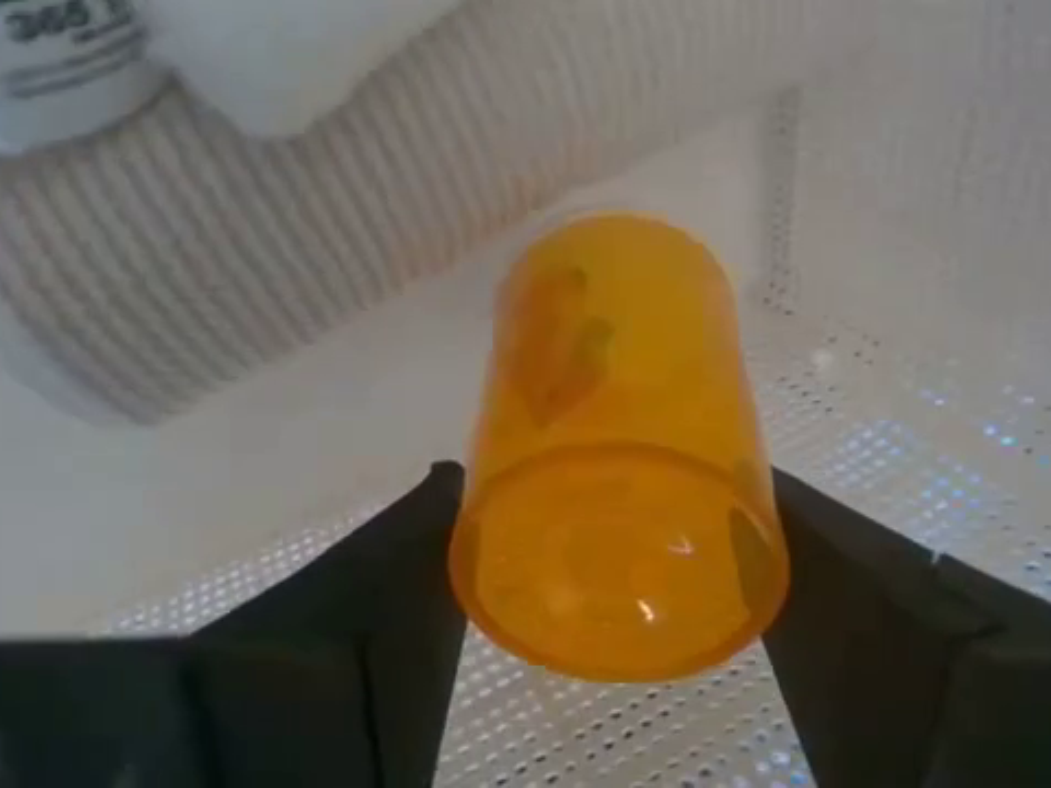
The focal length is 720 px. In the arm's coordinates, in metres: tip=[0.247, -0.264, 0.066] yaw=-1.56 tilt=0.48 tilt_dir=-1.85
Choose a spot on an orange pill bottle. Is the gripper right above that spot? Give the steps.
Orange pill bottle: at (616, 447)
Going straight down, the gripper lands at: (594, 514)
Offset right in the image ≈ -0.011 m (as if seen from straight overhead; perspective puts the point's pixel right of the landing spot)
Offset up in the image ≈ 0.026 m
Image right, in the arm's axes = (cos(yaw), sin(yaw)) = (cos(-1.56), sin(-1.56)) = (0.011, -1.000)
Image up, in the arm's axes = (-sin(yaw), cos(yaw)) = (1.000, 0.011)
Move = offset right * image right + offset up * image up = -0.011 * (0.011, -1.000) + 0.026 * (1.000, 0.011) = (0.026, 0.011) m
New position = tip + move = (0.247, -0.264) + (0.026, 0.011) = (0.273, -0.253) m
Distance to move = sqrt(0.026^2 + 0.011^2) = 0.028 m
Lined up (within 0.02 m)? 0.028 >= 0.02, so no
